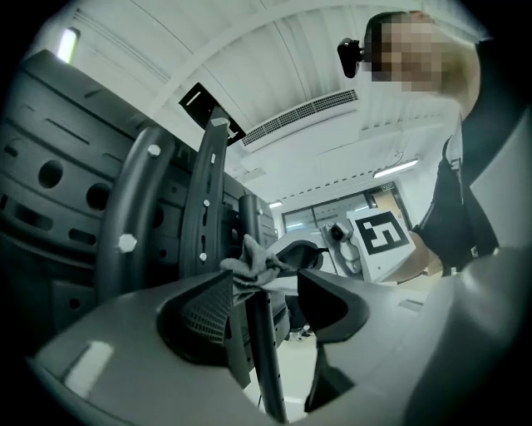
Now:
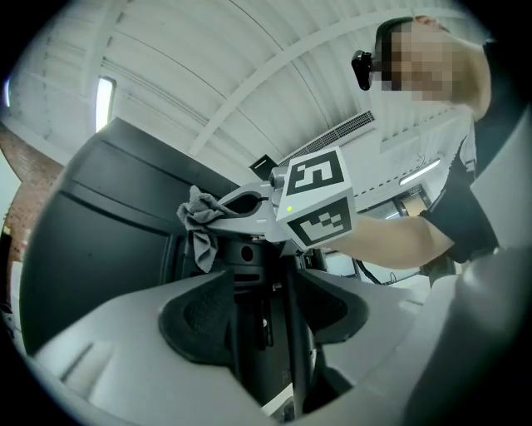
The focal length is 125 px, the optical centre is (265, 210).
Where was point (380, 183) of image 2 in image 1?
[353, 175]
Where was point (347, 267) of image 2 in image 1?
hidden
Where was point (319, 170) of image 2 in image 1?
moved
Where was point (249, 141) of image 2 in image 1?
hidden
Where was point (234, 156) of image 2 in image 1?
hidden
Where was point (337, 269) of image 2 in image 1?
hidden
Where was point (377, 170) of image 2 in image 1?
[352, 160]
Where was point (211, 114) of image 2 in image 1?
[173, 70]
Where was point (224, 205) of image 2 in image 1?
moved
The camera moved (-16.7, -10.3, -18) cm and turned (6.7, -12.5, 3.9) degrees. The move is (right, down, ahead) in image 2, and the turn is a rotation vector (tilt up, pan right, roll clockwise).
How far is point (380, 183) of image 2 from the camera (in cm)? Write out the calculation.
Match in image 1: (353, 175)
Lens distortion: too large to triangulate
Depth ≈ 256.8 cm
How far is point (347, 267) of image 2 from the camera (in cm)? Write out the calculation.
Match in image 1: hidden, so can't triangulate
Depth ≈ 304.0 cm
